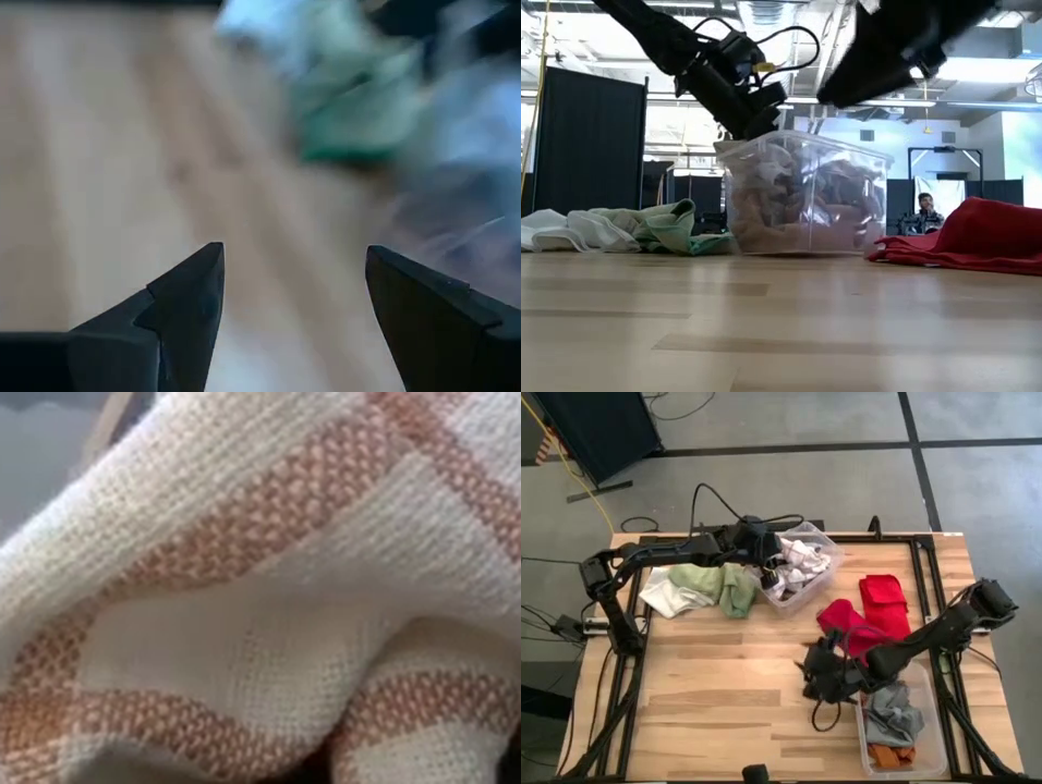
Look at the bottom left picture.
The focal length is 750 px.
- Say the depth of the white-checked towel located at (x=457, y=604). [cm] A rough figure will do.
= 7
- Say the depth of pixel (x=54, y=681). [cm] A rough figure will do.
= 8
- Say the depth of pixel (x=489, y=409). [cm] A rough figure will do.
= 8
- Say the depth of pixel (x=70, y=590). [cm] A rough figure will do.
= 8
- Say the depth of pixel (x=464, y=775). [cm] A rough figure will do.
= 7
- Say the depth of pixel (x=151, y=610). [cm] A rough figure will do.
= 8
